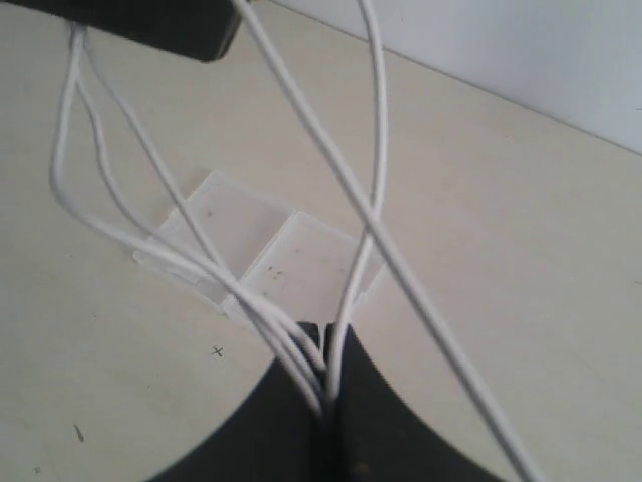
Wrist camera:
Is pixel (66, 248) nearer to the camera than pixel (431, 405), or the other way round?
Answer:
pixel (431, 405)
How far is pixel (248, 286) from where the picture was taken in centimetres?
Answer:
41
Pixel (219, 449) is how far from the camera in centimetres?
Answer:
7
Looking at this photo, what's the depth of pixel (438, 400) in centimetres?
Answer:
35
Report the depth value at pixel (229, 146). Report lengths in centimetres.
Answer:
50
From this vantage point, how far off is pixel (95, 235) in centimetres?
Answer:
44
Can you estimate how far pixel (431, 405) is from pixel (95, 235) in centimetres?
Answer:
32
